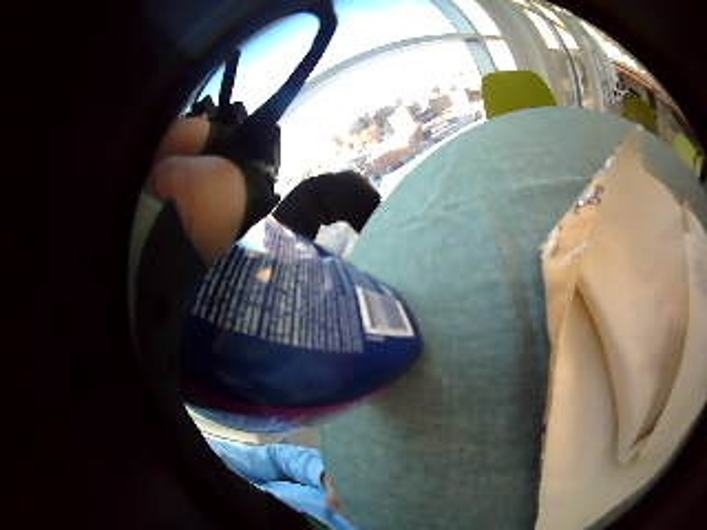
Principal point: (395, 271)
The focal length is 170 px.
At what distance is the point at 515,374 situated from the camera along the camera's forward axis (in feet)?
0.250

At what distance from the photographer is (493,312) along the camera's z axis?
0.336 feet

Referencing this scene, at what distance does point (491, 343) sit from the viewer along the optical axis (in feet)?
0.314

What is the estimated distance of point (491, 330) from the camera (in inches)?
3.90
